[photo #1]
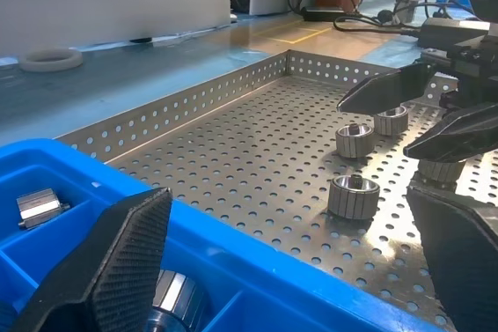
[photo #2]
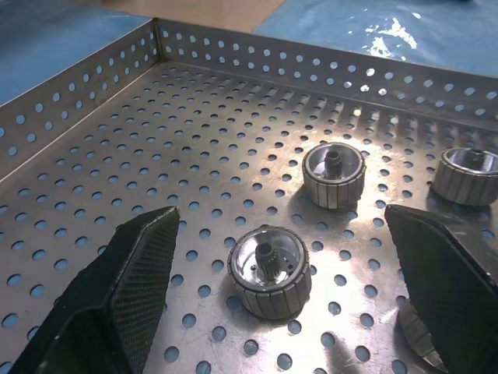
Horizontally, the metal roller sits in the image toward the right.
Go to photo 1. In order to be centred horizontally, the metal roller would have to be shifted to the left.
